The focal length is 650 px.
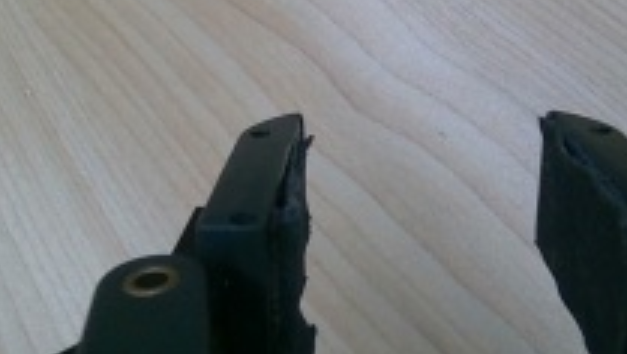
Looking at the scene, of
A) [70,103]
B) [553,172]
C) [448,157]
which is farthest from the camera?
[70,103]

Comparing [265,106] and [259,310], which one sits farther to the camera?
[265,106]

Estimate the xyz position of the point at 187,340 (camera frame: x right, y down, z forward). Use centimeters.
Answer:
(-1.1, 1.5, 6.2)

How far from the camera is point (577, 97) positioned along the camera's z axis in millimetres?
168

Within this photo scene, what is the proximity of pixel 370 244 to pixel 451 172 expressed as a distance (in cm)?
2.8

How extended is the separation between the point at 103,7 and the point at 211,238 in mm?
152

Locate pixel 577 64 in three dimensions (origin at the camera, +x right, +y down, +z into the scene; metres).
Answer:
(0.072, -0.031, 0.171)

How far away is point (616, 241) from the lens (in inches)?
2.86

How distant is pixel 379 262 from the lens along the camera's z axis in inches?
6.31

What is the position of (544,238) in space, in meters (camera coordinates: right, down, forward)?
(0.036, 0.010, 0.100)

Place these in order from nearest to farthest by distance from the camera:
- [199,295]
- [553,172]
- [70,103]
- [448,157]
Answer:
[199,295] < [553,172] < [448,157] < [70,103]

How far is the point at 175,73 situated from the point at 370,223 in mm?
72

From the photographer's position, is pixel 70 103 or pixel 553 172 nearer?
pixel 553 172

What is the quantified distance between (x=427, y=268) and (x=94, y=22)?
0.124m

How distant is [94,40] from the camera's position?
19.8 cm

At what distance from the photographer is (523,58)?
6.85 inches

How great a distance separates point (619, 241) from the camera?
2.83 inches

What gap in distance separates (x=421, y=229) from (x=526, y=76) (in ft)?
0.170

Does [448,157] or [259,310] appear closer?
[259,310]

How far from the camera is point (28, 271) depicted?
0.174 metres

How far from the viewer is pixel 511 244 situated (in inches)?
6.17

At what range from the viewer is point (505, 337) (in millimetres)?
149

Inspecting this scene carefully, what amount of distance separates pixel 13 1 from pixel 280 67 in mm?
92
